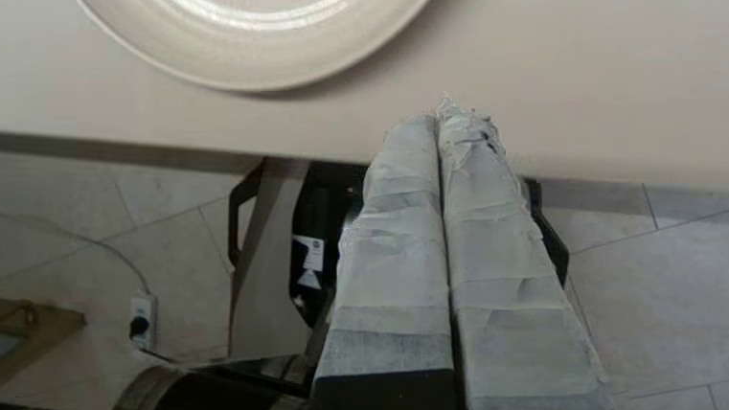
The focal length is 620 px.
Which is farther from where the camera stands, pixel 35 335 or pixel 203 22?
pixel 35 335

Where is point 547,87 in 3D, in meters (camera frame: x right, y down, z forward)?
(0.072, -0.046, 0.238)

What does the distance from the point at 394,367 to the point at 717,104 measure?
0.201 metres

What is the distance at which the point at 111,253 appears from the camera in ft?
5.125

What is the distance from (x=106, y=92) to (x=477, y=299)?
25.9cm

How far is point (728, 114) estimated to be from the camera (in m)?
0.222

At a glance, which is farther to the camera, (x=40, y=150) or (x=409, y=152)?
(x=40, y=150)

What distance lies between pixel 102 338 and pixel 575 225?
1249 mm

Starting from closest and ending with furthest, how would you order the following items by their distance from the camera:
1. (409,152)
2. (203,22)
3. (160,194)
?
(409,152) → (203,22) → (160,194)

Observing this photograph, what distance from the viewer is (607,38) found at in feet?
0.740

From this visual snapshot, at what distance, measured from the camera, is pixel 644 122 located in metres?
0.232

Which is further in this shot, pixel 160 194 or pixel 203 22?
pixel 160 194

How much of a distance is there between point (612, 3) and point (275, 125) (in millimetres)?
148

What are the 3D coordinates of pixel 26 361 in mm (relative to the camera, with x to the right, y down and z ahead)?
(-821, 378, 1546)

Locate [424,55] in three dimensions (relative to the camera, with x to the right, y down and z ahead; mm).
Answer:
(25, -61, 247)

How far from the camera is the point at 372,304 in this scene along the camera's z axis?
0.089 meters

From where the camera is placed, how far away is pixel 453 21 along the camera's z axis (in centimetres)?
24.0

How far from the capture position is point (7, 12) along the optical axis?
0.971ft

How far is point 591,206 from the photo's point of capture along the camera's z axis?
1.137 m

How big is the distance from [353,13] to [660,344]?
116.0 cm

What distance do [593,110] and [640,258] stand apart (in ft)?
3.321

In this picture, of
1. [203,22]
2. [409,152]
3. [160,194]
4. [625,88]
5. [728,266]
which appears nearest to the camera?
[409,152]

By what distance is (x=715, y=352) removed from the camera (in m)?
1.161
